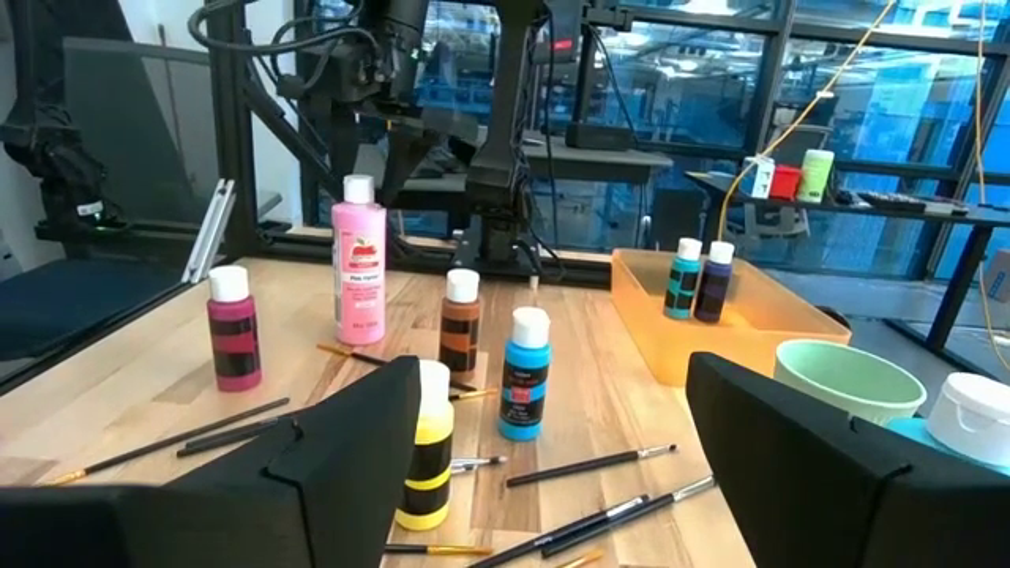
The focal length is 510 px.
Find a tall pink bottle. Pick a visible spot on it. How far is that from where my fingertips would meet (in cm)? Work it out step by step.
Where the fingertips would meet: at (563, 370), depth ≈ 10.9 cm
Tall pink bottle: at (359, 215), depth ≈ 46.6 cm
Forward = object depth - fingertip depth = 46.6 - 10.9 = 35.7 cm
Right of the fingertips ≈ -15.2 cm
Down from the fingertips ≈ -8.0 cm
Straight-line distance = √(forward² + right² + down²) = √(35.7² + (-15.2)² + (-8.0)²) = 39.6 cm
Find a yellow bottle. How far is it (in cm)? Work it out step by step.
Pixel: (422, 510)
Opposite edges: (418, 529), (445, 366)
Size in the image = √((445 - 418)² + (529 - 366)²) = 165 px
Physical size ≈ 9.9 cm
Depth = focal length × physical size / size in the image = 510 × 9.9 / 165 = 30.6 cm
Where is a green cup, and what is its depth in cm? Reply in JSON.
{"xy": [832, 371], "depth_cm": 35.1}
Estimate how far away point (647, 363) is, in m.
0.52
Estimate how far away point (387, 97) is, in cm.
43.9
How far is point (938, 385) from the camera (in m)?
2.37
